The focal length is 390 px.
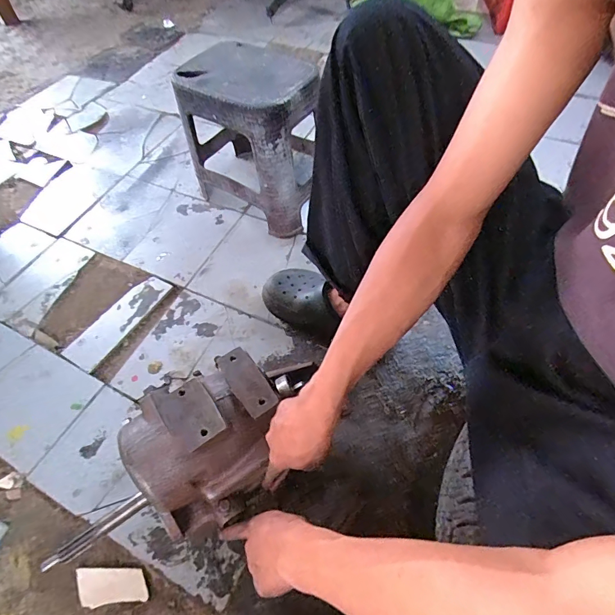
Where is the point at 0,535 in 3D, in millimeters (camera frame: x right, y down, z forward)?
(-492, 366, 629)

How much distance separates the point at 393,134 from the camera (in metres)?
0.432

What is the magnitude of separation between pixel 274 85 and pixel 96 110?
0.890 m

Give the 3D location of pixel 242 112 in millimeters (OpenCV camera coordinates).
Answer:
(-119, -355, 714)

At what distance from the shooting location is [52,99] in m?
1.338

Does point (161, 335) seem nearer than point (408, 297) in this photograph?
No

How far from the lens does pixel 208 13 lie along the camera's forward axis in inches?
60.41

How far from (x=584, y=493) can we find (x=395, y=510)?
0.334 m

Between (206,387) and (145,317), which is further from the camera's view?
(145,317)

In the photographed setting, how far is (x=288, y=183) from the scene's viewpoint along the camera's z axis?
0.841 m

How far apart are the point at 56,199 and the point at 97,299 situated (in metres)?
0.375

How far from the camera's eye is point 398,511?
58.9 centimetres

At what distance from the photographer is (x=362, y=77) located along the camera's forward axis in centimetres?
41.2

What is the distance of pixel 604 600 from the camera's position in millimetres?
176

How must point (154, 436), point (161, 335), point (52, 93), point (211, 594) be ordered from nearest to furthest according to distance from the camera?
point (154, 436), point (211, 594), point (161, 335), point (52, 93)

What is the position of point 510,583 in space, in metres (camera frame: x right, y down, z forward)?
(0.109, 0.148, 0.210)

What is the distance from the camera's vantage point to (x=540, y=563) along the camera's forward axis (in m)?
0.212

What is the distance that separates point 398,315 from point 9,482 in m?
0.729

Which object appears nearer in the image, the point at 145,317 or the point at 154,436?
the point at 154,436

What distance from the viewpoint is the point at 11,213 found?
1.048m

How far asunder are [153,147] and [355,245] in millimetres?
869

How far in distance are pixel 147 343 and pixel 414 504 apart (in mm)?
578

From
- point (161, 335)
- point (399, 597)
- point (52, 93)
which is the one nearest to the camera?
point (399, 597)
